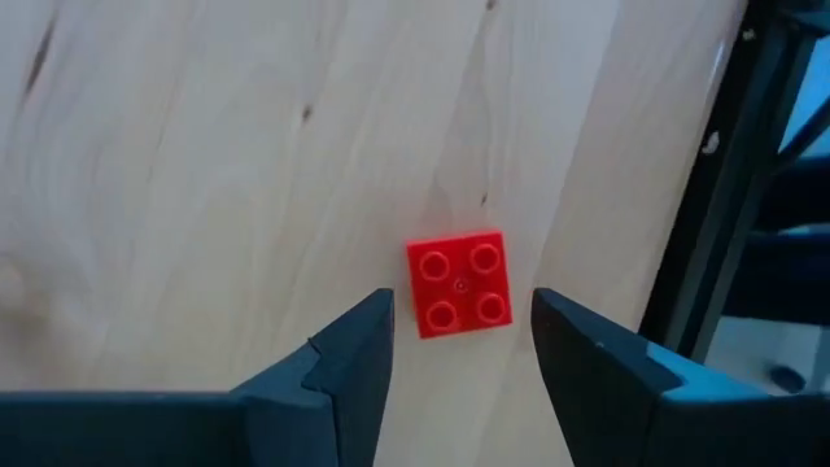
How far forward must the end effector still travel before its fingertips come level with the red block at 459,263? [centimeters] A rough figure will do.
around 3cm

